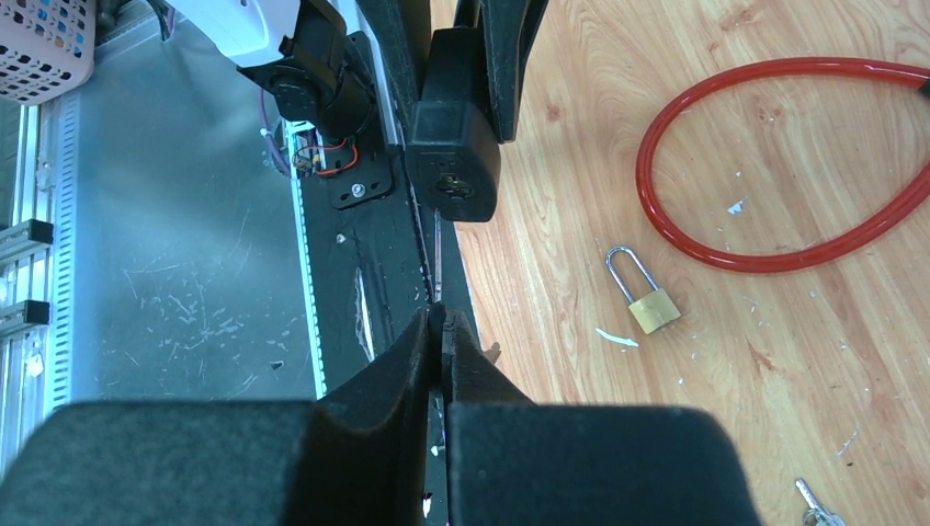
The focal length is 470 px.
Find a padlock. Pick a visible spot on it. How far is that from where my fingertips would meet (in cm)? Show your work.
Where the fingertips would meet: at (441, 322), depth ~ 14.9 cm
Padlock: at (654, 309), depth ~ 35.7 cm
Forward = object depth - fingertip depth = 35.7 - 14.9 = 20.8 cm
Right of the fingertips ~ 15.2 cm
Down from the fingertips ~ 1.8 cm
Total distance = sqrt(forward**2 + right**2 + down**2) = sqrt(20.8**2 + 15.2**2 + 1.8**2) = 25.8 cm
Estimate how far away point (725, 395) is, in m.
0.34
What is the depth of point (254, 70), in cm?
36.9
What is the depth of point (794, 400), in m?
0.33
